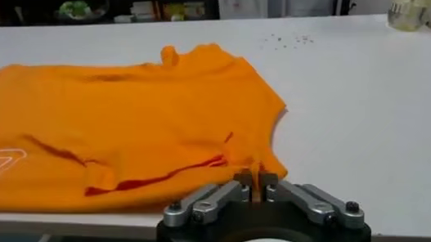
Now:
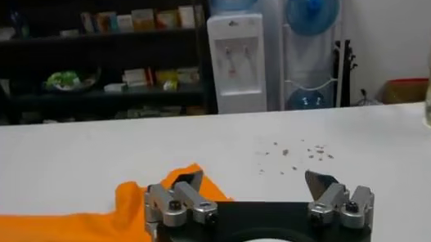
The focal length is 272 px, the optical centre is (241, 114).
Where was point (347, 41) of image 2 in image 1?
out of view
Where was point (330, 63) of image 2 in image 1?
[330, 1]
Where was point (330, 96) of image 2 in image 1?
hidden
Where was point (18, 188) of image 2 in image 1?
[86, 57]
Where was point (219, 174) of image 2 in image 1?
[231, 50]
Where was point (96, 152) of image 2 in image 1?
[136, 40]
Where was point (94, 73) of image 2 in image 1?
[103, 4]
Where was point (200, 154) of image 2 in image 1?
[217, 41]
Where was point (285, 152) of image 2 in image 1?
[279, 39]
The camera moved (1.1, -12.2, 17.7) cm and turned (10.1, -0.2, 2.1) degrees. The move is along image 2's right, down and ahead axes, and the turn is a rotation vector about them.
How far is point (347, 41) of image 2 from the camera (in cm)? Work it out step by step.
In image 1: out of view, so can't triangulate
Depth by eye ≈ 167.1 cm
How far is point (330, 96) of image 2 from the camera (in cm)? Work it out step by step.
In image 1: hidden, so can't triangulate
Depth by eye ≈ 166.7 cm
